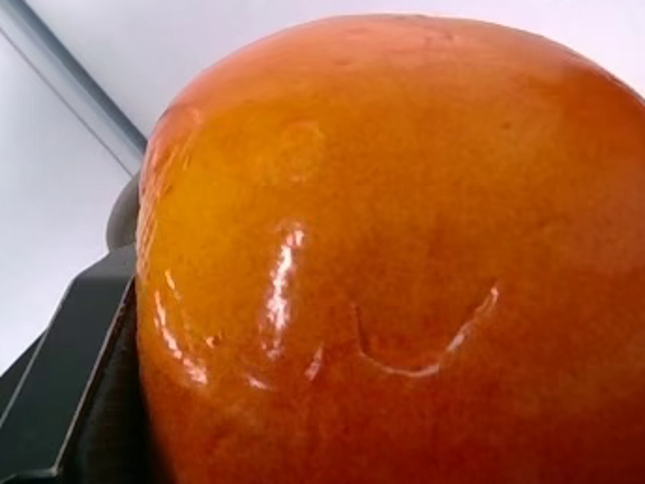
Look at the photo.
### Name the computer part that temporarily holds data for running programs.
RAM

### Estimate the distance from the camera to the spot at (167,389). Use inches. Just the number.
2.5

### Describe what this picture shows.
A shiny, rounded orange object fills most of the view, with a dark gripper part at the left and a pale surface behind.

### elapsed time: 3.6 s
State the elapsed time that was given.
The elapsed time is 3.6 s.

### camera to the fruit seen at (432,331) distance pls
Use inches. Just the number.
2.4

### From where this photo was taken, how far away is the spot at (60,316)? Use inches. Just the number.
2.8

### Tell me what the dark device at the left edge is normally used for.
Gripping and holding objects

